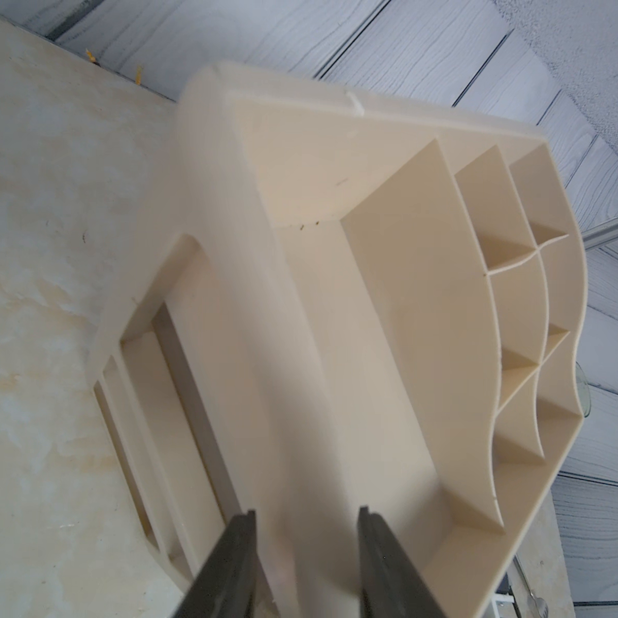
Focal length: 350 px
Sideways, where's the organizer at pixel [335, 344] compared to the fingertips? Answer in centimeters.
1.6 centimeters right
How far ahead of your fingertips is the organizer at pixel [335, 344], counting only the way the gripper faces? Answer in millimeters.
Around 62 millimeters
